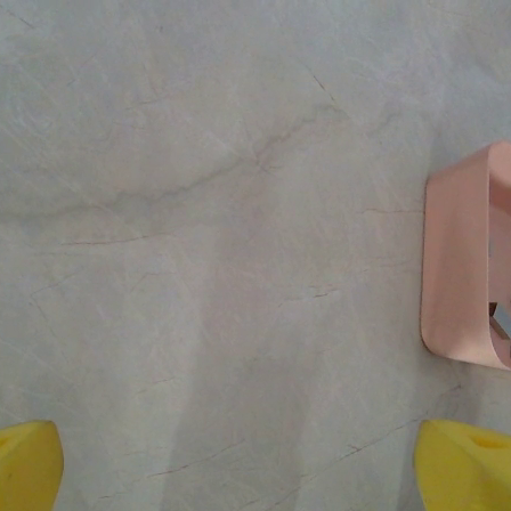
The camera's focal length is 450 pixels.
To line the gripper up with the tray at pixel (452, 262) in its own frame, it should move 12.2cm right and 3.1cm down.
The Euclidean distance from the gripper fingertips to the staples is 27.7cm.
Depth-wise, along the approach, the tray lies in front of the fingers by 16.0cm.
